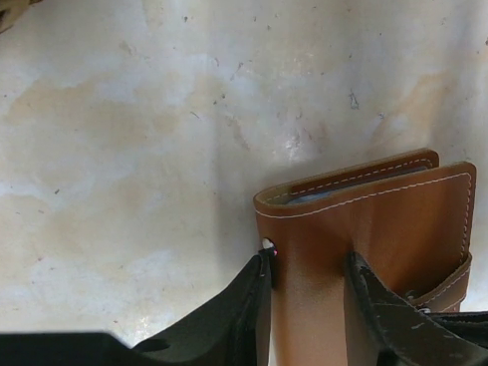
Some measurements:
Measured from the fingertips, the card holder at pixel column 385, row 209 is 3 centimetres away.
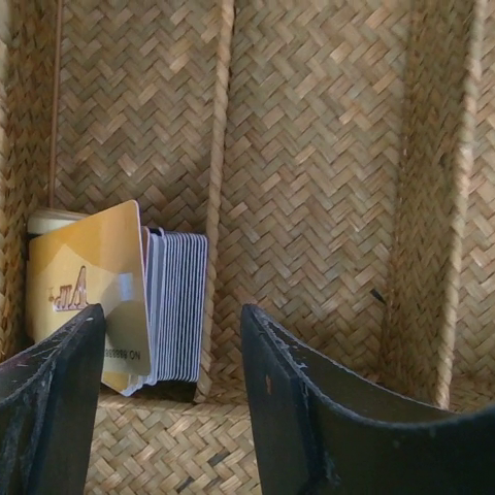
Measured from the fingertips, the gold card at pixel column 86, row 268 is 4 centimetres away.
